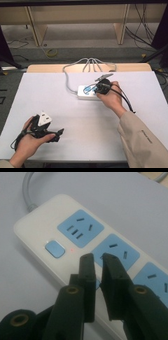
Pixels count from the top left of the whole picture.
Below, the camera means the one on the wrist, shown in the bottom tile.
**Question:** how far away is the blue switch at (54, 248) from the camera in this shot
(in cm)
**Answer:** 13.7 centimetres.

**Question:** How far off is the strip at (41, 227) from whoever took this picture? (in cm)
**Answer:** 14.7 centimetres.

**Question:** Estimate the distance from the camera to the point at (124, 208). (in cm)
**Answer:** 20.1 centimetres.

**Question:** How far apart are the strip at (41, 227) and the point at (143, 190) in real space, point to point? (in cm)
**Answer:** 15.8 centimetres.

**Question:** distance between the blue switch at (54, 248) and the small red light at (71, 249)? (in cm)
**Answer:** 1.6 centimetres.

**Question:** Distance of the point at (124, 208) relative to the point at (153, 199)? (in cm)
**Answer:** 4.7 centimetres.

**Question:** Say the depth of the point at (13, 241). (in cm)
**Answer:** 17.3 centimetres.

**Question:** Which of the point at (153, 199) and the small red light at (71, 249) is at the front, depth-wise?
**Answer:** The small red light at (71, 249).

